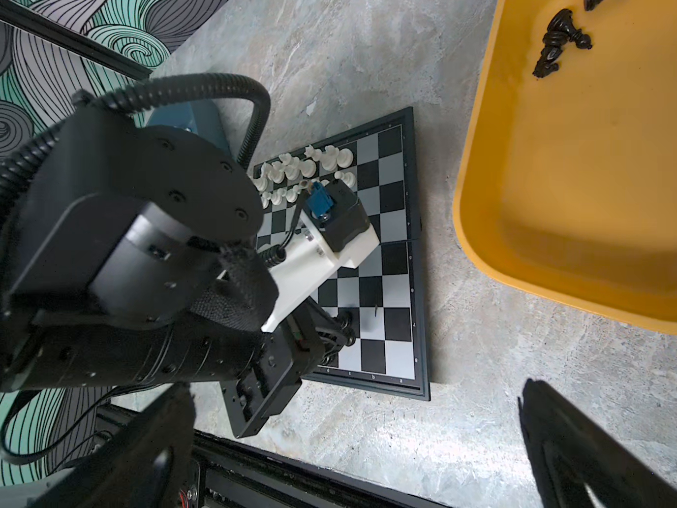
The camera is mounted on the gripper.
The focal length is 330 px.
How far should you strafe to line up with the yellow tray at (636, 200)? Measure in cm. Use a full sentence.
The left/right displacement of the yellow tray at (636, 200) relative to the tool tip is 19.4 centimeters to the right.
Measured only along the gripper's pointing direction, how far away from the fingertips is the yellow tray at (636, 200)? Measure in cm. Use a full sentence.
To be level with the yellow tray at (636, 200), the gripper must still advance 14.2 centimeters.
